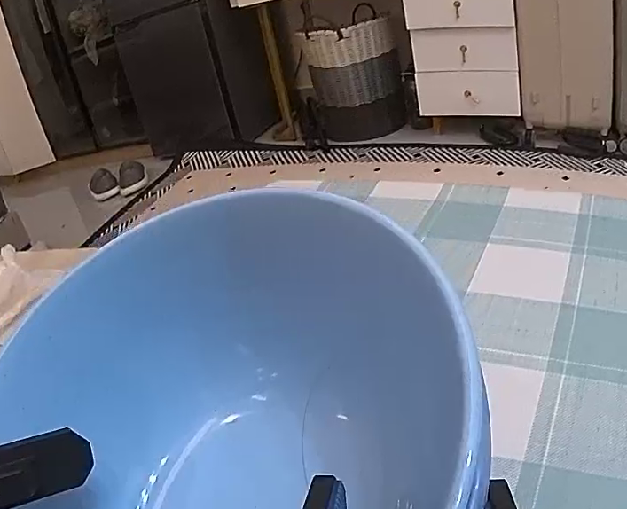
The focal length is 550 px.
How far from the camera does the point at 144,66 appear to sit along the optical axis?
223.0cm

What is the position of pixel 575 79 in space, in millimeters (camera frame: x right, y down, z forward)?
(820, -614, 1577)

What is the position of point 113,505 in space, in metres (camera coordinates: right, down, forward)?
(-0.074, 0.084, 0.168)

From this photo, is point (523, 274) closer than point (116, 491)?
No

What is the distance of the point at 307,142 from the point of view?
218.0 cm

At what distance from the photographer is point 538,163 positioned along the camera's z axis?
163.5cm

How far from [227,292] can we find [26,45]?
314.5 cm

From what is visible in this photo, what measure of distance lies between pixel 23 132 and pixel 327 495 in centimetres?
350.2

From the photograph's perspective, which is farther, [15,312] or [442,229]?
[15,312]

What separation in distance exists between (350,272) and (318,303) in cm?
1.9

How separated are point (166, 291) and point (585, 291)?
1.152 ft

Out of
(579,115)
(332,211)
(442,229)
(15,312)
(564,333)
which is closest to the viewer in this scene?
(332,211)

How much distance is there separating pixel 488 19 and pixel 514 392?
158.9 centimetres

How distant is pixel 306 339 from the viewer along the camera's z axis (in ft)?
0.601

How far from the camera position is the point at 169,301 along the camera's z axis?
196mm

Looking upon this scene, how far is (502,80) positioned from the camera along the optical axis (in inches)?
67.42

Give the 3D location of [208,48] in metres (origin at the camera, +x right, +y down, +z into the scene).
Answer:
(-0.439, -0.836, 2.053)

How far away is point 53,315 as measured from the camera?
0.590 feet

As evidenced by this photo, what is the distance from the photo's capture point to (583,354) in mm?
353

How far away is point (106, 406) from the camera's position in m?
0.185

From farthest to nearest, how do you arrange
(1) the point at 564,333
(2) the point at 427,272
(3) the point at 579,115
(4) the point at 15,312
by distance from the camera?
(3) the point at 579,115, (4) the point at 15,312, (1) the point at 564,333, (2) the point at 427,272

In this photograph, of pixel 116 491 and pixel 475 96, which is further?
pixel 475 96

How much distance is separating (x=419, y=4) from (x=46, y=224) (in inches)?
71.74
